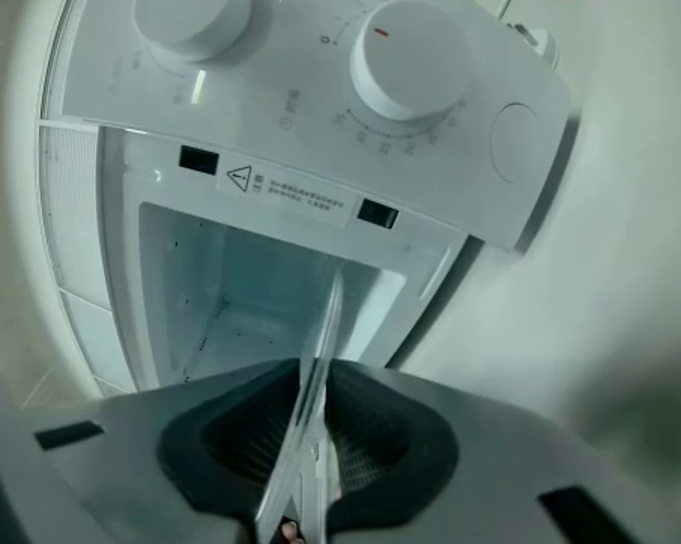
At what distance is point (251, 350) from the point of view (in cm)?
39.6

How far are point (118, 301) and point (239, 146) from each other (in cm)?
15.9

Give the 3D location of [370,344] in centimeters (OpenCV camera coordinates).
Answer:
(2.5, 6.0, 18.4)

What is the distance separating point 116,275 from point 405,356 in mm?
247

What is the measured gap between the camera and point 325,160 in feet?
0.295

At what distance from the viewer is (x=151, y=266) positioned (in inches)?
5.27

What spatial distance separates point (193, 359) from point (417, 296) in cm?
33.9

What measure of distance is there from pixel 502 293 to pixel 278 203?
5.76 inches

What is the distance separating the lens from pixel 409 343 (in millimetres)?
205

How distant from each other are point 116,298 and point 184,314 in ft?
0.528

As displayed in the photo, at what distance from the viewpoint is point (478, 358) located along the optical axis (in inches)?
5.39

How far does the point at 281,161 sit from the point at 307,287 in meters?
0.369

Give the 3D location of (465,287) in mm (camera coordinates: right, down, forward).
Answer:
(93, 13, 161)

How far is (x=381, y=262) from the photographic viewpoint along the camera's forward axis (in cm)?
13.9

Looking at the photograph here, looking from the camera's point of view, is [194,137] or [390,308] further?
[390,308]

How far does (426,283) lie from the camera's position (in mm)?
154

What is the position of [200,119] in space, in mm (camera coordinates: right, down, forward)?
(-59, -64, 72)

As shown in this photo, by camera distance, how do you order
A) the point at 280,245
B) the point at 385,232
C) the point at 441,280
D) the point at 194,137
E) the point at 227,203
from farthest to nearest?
the point at 280,245
the point at 441,280
the point at 385,232
the point at 227,203
the point at 194,137

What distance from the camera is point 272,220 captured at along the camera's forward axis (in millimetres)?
115

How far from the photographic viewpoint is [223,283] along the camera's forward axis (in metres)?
0.416

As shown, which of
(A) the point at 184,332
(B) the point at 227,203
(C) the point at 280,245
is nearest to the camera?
(B) the point at 227,203

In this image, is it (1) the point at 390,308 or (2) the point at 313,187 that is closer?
(2) the point at 313,187

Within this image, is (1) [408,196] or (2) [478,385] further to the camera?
(2) [478,385]
